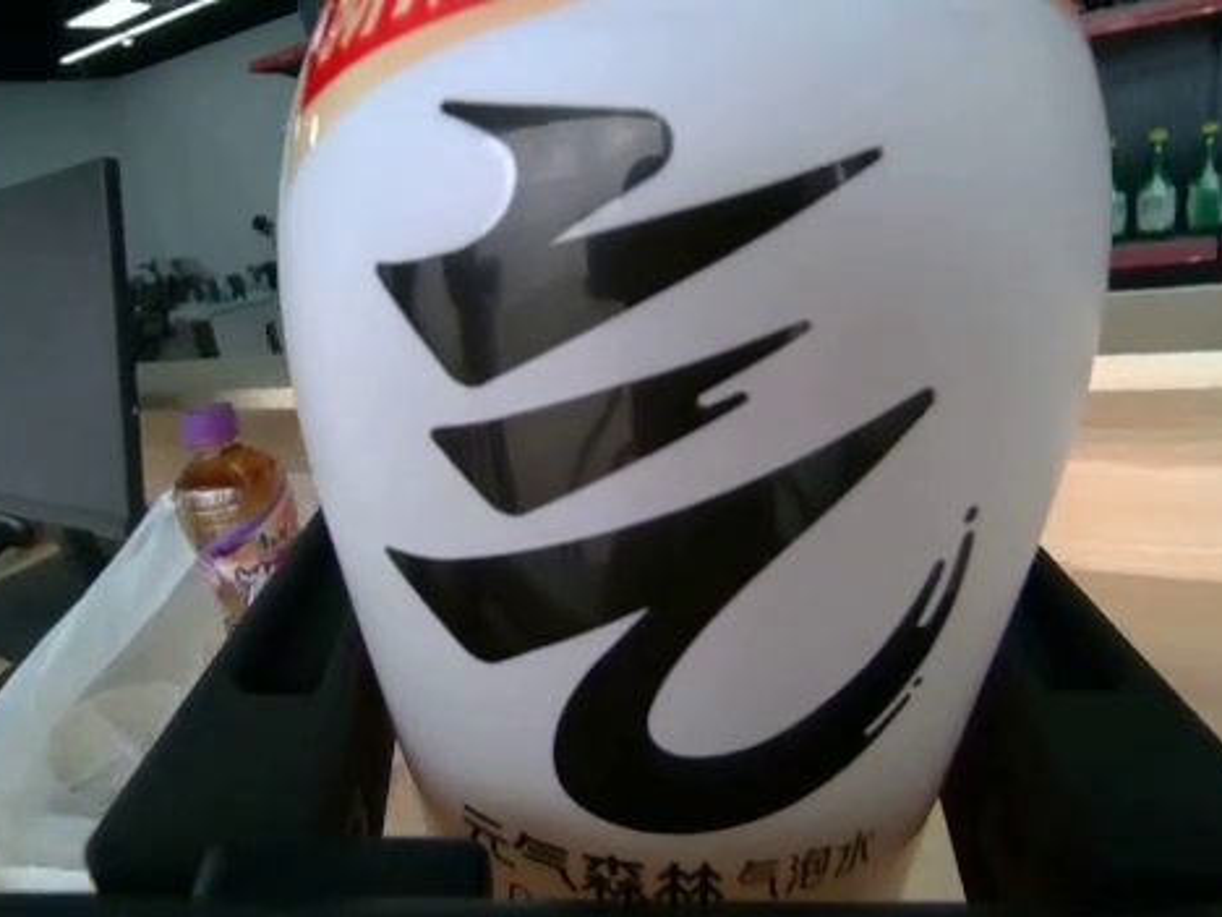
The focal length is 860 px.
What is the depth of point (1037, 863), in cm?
7.2
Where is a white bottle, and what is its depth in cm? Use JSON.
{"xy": [690, 304], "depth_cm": 5.5}
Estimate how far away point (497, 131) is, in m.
0.054
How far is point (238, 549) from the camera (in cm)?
48.6
